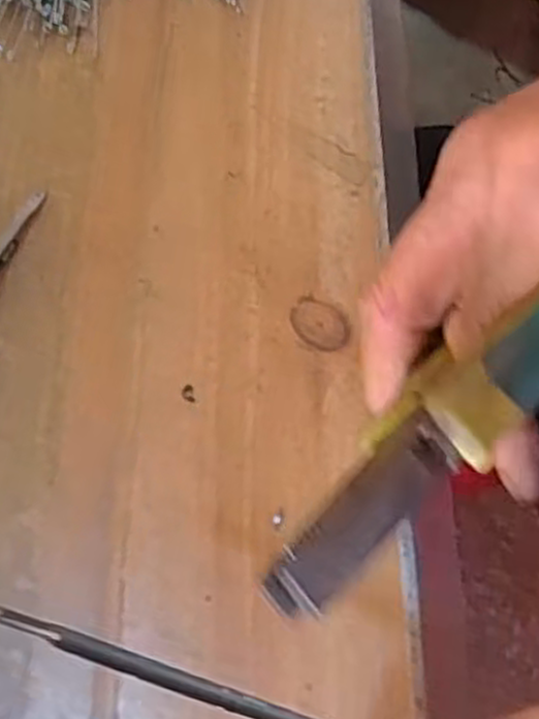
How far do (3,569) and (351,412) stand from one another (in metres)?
0.116

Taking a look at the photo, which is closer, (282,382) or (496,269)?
(496,269)

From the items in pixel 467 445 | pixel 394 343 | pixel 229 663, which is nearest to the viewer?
pixel 467 445

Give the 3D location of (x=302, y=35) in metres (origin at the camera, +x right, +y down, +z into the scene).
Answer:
(0.013, -0.129, 0.304)

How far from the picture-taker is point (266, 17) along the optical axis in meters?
0.305

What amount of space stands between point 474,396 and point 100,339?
0.445ft

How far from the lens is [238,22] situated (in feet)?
0.993

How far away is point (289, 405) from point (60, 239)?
0.098 m

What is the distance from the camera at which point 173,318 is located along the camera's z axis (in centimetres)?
26.9

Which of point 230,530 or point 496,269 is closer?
point 496,269

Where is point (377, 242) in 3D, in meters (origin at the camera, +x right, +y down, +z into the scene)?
(0.037, -0.042, 0.282)

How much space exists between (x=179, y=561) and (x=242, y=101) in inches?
6.44

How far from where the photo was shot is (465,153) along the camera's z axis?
7.73 inches

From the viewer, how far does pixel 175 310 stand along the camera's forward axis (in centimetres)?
27.0

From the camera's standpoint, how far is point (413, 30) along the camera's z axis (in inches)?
21.73

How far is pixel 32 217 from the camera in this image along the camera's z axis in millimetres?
274

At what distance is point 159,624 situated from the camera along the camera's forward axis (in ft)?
0.798

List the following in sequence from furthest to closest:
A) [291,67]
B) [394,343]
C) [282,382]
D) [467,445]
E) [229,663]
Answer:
[291,67] > [282,382] > [229,663] > [394,343] > [467,445]

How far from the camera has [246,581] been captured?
0.249m

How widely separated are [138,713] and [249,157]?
17.9 cm

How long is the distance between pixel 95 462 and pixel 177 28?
0.563ft

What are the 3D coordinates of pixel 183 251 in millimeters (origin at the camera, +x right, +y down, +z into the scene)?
(-31, -38, 275)

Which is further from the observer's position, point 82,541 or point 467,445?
point 82,541
